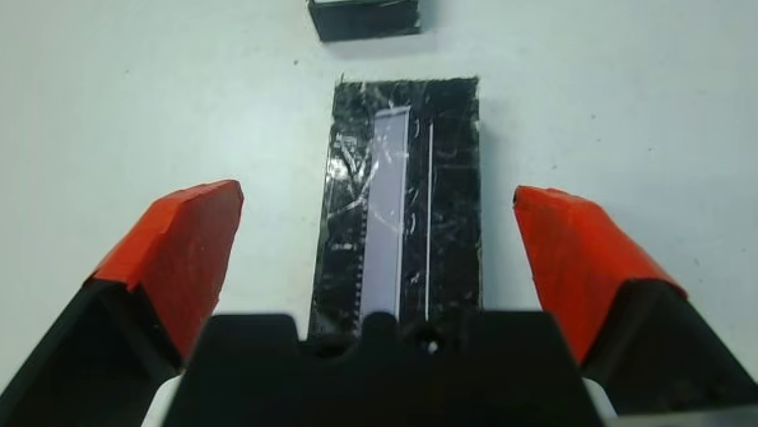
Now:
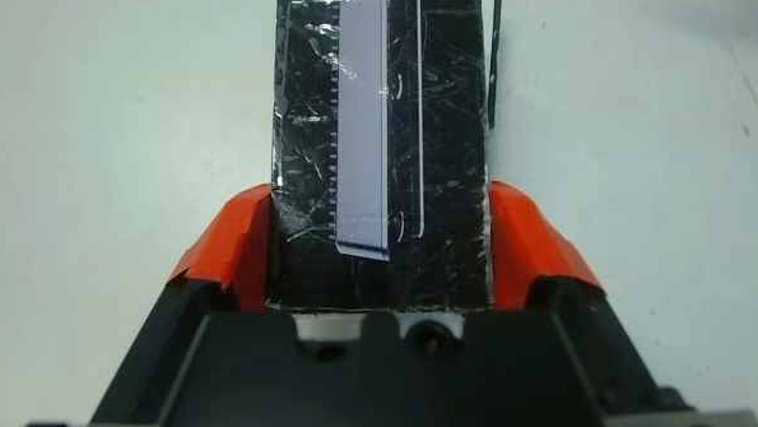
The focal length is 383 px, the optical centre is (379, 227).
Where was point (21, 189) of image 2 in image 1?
[59, 159]
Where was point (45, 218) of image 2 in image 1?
[84, 175]
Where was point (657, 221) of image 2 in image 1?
[603, 29]
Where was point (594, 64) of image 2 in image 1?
out of view
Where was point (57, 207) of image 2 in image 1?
[90, 164]
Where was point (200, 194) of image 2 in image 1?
[188, 124]
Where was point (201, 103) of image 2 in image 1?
[165, 47]
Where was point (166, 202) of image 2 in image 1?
[164, 137]
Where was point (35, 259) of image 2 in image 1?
[89, 205]
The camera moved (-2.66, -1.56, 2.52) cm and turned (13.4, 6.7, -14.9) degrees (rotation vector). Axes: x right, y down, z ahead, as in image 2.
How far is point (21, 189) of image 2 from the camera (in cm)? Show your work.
Same point in image 1: (59, 159)
Lens distortion: small
Without the rotation = (59, 159) rotated by (-13.4, -6.7, 14.9) degrees = (10, 155)
Parallax in y = 155 - 189 = -34 px
Pixels from centre = 155 - 227 = -72 px
Depth = (focal length * move down - pixels from centre * move ahead) / parallax = (383 * (-1.56) - (-72) * 2.52) / (-34) = (-597.48 - (-181.44)) / (-34) = -416.04 / (-34) = 12.2 cm
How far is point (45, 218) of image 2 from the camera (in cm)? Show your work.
Same point in image 1: (84, 175)
Lens distortion: small
Without the rotation = (84, 175) rotated by (-13.4, -6.7, 14.9) degrees = (30, 178)
Parallax in y = 178 - 218 = -40 px
Pixels from centre = 178 - 227 = -49 px
Depth = (focal length * move down - pixels from centre * move ahead) / parallax = (383 * (-1.56) - (-49) * 2.52) / (-40) = (-597.48 - (-123.48)) / (-40) = -474 / (-40) = 11.8 cm
